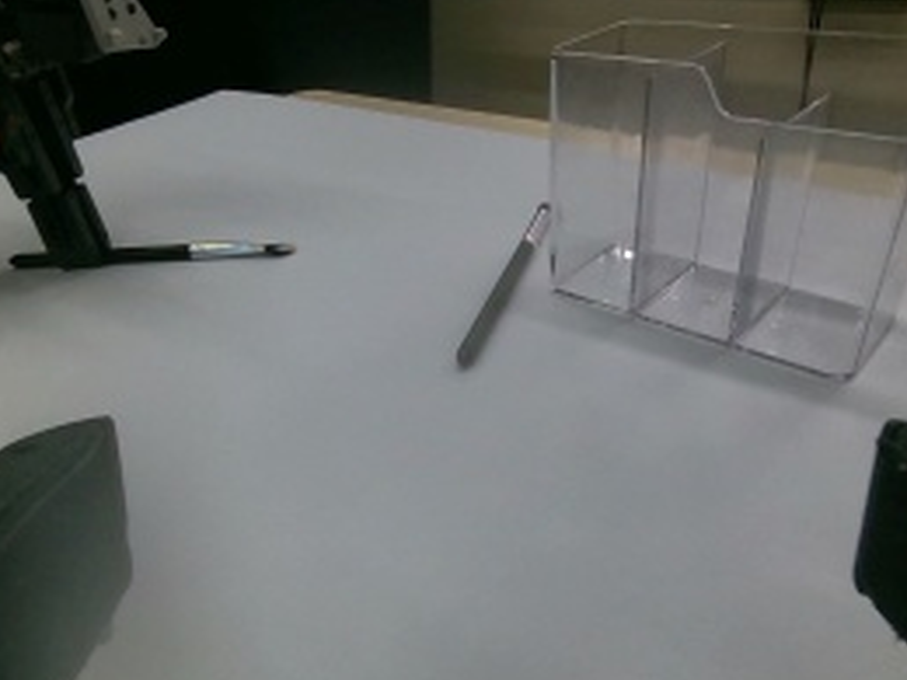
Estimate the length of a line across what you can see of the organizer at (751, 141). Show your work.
True size ≈ 12.1 cm
Edges: (747, 351), (767, 28)
Apparent size = √((767 - 747)² + (351 - 28)²) = 324 px
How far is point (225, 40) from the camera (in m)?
1.047
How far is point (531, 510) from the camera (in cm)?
22.9
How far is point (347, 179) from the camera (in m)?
0.476
